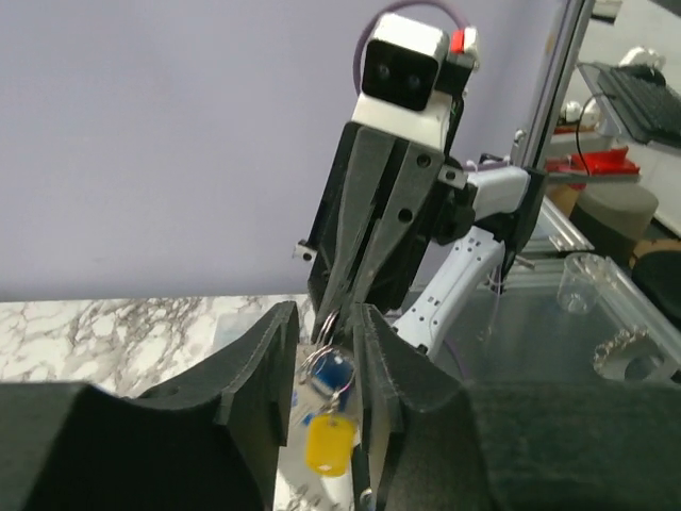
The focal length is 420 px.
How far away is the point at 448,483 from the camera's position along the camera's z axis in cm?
3.8

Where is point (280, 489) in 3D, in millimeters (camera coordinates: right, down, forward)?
(-83, 296, 537)

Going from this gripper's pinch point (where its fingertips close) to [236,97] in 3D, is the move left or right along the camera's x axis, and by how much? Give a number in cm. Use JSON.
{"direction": "left", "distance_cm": 15.5}

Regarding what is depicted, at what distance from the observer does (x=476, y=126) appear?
0.679 meters

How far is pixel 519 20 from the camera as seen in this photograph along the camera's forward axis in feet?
1.921

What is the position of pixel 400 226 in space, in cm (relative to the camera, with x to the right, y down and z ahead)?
(3.0, -1.8, 22.0)

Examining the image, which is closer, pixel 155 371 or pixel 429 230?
pixel 429 230

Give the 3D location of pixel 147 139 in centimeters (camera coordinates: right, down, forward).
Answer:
(-31.3, -19.2, 65.9)

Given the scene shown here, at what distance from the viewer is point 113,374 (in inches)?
26.46

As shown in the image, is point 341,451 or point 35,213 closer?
point 341,451

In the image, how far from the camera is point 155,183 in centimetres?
70.5

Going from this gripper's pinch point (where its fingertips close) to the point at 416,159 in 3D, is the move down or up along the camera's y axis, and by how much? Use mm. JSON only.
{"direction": "up", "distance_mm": 74}

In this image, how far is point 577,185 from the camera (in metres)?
1.265

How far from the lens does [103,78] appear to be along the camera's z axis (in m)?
0.599

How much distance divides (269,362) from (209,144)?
64.5 centimetres

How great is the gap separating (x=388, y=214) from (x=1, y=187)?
767 mm

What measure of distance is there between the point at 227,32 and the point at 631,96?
0.622 metres

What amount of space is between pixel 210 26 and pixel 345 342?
1.806 feet

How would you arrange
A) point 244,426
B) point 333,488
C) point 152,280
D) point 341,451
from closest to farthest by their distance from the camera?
point 244,426 → point 341,451 → point 333,488 → point 152,280

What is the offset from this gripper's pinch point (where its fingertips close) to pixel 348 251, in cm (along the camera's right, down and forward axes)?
(0.9, -2.3, 6.3)

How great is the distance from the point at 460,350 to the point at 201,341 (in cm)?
45.4

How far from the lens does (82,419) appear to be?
1.29 inches

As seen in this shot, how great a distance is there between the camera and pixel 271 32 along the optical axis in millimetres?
576

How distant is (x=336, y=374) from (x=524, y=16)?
619 mm

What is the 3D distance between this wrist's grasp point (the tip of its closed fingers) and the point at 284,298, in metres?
0.691

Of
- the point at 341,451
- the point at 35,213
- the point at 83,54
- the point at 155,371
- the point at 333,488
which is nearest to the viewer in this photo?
the point at 341,451

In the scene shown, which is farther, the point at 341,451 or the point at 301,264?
the point at 301,264
